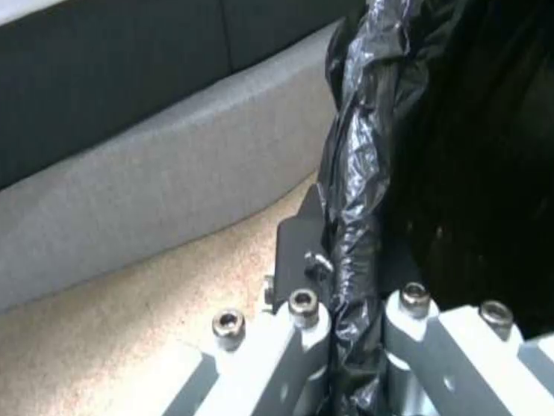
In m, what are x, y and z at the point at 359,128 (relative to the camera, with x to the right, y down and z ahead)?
(0.025, -0.018, 0.112)

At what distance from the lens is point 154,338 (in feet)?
1.64

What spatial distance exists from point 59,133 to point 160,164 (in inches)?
4.80

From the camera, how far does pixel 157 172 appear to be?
0.50 m

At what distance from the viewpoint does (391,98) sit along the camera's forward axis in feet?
0.37

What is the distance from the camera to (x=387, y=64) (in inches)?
4.46

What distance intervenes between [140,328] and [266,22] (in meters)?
0.36

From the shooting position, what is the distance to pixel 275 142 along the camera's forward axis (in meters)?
0.57

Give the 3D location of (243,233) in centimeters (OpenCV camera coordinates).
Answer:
(-5.4, 3.1, 59.9)

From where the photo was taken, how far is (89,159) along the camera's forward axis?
45.5 cm

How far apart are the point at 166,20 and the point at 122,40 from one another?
0.05 metres

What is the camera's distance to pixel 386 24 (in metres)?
0.12

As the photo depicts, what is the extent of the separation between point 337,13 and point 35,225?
1.584 ft

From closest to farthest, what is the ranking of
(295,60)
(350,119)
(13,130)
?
(350,119) < (13,130) < (295,60)

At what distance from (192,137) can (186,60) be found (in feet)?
0.25

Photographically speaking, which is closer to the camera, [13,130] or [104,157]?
[13,130]

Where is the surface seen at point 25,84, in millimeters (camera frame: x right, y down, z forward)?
(-256, -94, 375)

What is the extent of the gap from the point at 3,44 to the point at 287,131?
1.157 ft

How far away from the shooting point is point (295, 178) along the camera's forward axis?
2.035 ft

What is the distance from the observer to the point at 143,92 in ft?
1.49

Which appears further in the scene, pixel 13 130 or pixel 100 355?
pixel 100 355

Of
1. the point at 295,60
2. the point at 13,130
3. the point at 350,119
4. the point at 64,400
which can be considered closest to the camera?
the point at 350,119

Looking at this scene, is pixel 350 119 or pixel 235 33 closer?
pixel 350 119
